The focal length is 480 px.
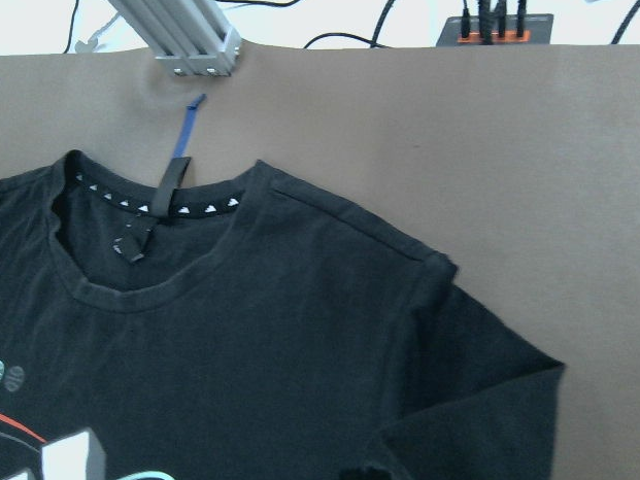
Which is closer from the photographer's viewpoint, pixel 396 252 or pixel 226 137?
pixel 396 252

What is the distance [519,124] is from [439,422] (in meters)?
0.195

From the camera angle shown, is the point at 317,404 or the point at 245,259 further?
the point at 245,259

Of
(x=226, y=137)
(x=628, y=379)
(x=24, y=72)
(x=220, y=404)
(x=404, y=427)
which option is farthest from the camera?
(x=24, y=72)

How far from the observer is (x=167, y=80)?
409mm

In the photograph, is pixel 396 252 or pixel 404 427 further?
pixel 396 252

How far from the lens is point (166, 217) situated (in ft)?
1.152

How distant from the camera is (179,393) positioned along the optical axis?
29.5cm

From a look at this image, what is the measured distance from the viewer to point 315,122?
13.60 inches

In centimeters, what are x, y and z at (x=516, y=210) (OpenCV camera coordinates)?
(11.5, -1.7, 27.8)

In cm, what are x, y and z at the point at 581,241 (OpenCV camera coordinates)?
(14.4, 0.1, 26.1)

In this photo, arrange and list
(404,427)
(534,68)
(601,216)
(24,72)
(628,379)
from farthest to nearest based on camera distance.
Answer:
(24,72)
(534,68)
(601,216)
(628,379)
(404,427)

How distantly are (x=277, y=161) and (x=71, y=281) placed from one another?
0.177 meters

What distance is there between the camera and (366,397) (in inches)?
10.22

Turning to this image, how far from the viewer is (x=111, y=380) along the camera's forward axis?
0.313m

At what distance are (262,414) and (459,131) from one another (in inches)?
8.42

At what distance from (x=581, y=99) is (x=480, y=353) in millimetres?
171

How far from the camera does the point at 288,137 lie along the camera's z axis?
34.8 centimetres

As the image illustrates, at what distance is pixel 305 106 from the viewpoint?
1.156 feet

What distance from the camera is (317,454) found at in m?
0.255

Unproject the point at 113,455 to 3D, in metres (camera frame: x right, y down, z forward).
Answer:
(-0.127, 0.133, 0.293)

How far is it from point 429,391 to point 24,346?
286mm

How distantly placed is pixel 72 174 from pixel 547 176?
0.357 m
